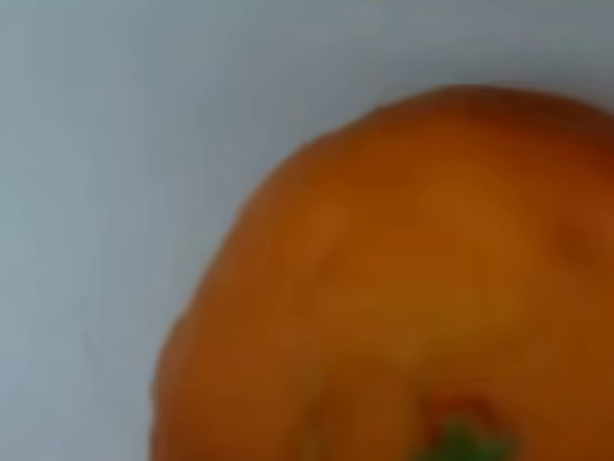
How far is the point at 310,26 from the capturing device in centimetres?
20.3

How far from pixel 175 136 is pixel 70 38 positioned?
0.021 m

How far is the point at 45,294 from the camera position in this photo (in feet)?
0.669

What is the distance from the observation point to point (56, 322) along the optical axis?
204 millimetres

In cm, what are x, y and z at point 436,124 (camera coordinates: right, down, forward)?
(1.3, -1.1, 14.5)

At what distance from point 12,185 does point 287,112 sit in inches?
1.66

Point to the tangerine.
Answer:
(489, 417)

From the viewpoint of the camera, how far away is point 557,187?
0.139 meters

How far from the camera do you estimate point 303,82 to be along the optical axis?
20.3 centimetres

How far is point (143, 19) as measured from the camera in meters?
0.204

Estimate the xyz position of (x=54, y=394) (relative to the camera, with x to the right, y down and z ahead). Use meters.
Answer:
(-0.037, 0.024, 0.203)

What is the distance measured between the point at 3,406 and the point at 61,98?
46mm

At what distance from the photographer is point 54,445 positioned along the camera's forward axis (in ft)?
0.666

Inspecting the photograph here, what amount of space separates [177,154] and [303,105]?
0.064 ft

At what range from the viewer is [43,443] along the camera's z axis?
0.203 m
